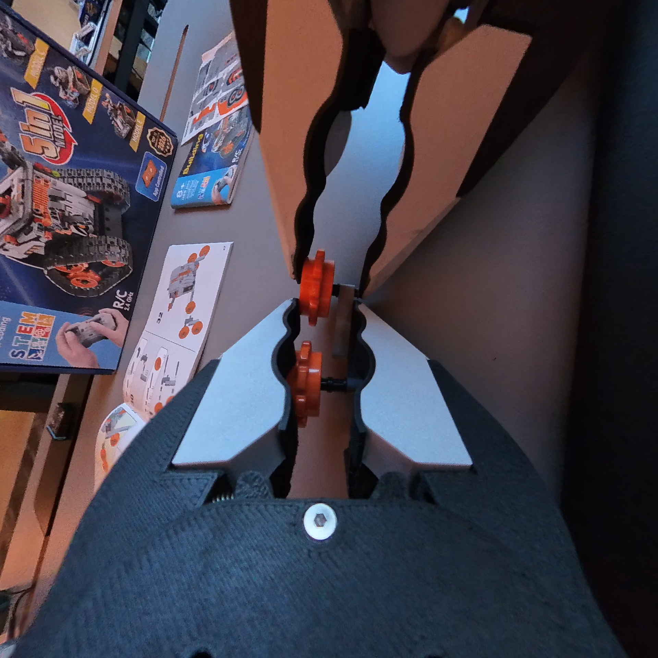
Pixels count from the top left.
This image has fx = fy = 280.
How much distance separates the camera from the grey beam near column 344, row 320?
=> roughly 14.0 cm
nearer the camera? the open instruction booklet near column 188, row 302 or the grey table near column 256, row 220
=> the grey table
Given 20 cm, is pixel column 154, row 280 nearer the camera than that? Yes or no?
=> no
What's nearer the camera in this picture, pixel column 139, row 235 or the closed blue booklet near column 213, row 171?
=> the closed blue booklet near column 213, row 171
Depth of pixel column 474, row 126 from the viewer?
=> roughly 8.3 cm
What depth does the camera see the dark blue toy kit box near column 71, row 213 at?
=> roughly 28.9 cm
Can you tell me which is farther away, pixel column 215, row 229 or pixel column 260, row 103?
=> pixel column 215, row 229
